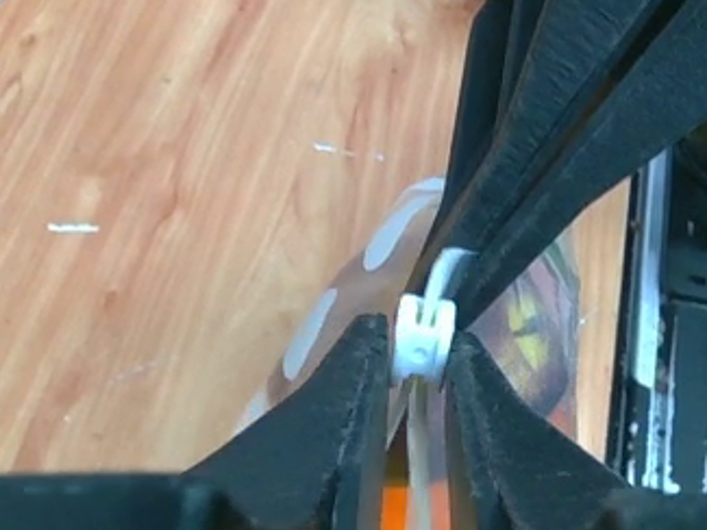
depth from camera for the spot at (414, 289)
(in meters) 0.155 m.
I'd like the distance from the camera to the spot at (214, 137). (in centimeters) 49.3 cm.
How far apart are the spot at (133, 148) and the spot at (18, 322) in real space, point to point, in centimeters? 11.5 cm.
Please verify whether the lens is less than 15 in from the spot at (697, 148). No.
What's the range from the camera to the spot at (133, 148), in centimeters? 48.7 cm.
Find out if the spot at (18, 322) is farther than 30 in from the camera No.
